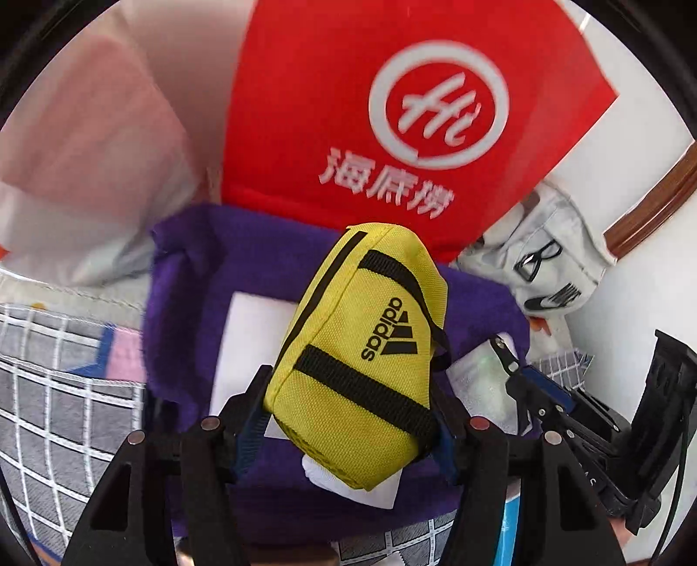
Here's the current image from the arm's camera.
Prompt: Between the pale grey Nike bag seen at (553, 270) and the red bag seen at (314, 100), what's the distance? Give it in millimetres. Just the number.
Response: 310

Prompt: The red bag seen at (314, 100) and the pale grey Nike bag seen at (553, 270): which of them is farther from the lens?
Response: pale grey Nike bag

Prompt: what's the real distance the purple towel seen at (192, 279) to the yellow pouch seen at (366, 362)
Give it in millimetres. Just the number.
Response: 130

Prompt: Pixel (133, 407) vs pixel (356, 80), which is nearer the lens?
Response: pixel (356, 80)

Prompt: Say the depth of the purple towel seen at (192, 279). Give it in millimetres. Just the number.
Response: 153

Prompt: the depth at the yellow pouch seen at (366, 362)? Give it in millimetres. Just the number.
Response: 84

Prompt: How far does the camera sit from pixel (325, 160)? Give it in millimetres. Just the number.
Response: 148

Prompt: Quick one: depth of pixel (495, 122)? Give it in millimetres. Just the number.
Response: 115

